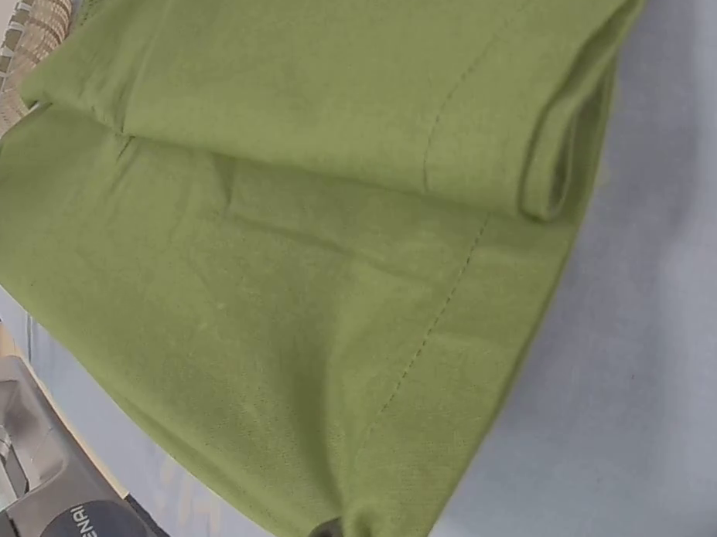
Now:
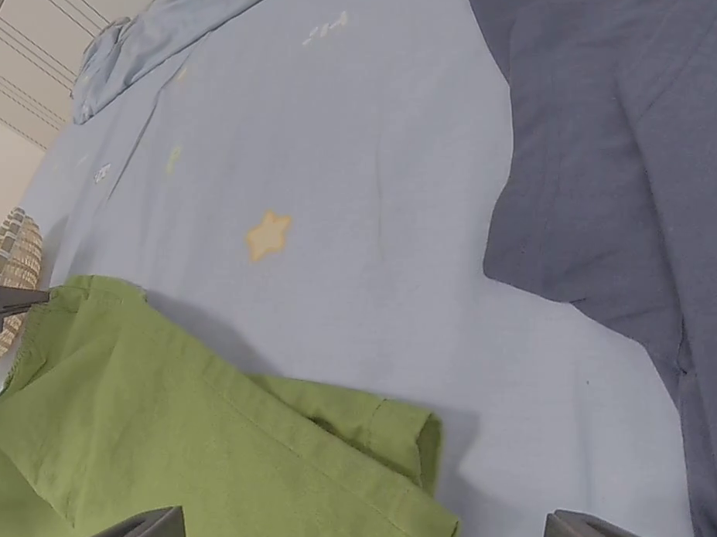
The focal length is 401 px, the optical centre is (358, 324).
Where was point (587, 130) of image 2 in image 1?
out of view
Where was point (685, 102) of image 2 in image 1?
out of view
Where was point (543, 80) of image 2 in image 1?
out of view
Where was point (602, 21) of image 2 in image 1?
out of view
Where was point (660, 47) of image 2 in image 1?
out of view
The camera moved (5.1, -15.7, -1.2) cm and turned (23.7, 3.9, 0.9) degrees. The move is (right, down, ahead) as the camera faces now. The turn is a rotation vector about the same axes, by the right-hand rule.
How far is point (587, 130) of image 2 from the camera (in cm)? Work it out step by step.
Same point in image 1: out of view, so can't triangulate
Depth by eye ≈ 15.1 cm
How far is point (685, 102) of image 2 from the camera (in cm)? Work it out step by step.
Same point in image 1: out of view, so can't triangulate
Depth by eye ≈ 12.6 cm
